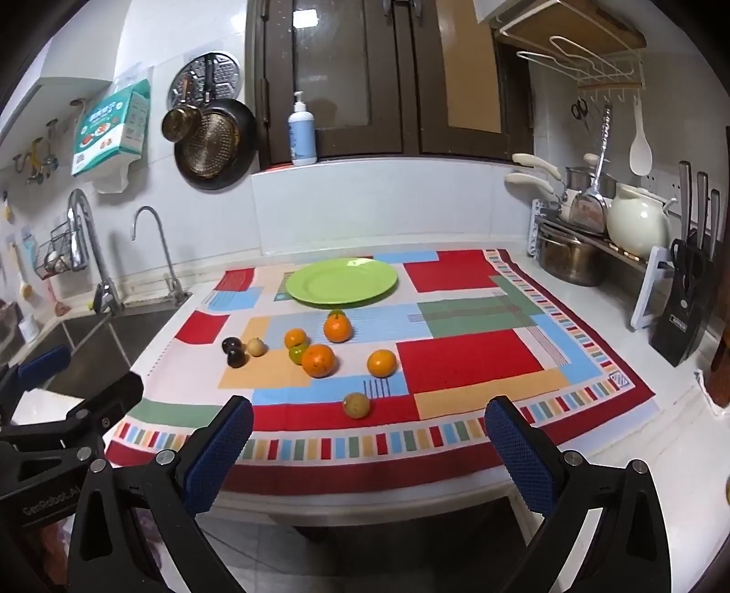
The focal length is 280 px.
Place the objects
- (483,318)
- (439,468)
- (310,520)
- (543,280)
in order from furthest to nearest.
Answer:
(543,280), (483,318), (439,468), (310,520)

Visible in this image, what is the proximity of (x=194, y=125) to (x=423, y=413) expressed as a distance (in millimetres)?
695

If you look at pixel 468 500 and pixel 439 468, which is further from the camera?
pixel 439 468

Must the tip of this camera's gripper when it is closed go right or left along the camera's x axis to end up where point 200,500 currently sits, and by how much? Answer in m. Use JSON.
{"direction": "left", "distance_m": 0.050}

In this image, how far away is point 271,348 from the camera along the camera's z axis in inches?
15.46

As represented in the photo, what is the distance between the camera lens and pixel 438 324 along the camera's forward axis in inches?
16.77

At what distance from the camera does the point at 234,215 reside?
60.2 centimetres

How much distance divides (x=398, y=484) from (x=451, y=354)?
197 millimetres

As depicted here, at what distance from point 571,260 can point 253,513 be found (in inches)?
28.53

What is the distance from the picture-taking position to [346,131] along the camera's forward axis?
23.13 inches

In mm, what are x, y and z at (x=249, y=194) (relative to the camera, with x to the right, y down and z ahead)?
(-283, -282, 581)

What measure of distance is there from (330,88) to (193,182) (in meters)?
0.411

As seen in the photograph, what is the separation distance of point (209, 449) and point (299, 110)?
2.222ft

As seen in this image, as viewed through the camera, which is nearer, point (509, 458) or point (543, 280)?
point (509, 458)

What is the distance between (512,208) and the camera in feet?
2.125

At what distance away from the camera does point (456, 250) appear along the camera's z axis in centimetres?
67.6

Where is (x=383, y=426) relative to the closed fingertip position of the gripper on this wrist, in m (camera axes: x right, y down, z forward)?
(0.014, 0.078, 0.140)

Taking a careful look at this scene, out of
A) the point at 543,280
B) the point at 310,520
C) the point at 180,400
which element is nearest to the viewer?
the point at 310,520

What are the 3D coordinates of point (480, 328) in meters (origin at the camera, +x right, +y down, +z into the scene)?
(0.172, 0.022, 0.411)

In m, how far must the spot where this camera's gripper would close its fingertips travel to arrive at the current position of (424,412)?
0.176

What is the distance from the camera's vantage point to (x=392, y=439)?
25.4 cm

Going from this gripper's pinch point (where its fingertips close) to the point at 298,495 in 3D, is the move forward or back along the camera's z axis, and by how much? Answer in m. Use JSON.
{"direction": "forward", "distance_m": 0.072}

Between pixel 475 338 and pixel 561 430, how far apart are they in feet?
0.621

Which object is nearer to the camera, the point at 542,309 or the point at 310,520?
the point at 310,520

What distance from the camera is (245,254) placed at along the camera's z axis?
65.1cm

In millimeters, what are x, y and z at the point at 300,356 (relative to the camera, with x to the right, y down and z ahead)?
(-87, 54, 349)

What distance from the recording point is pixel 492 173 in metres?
0.598
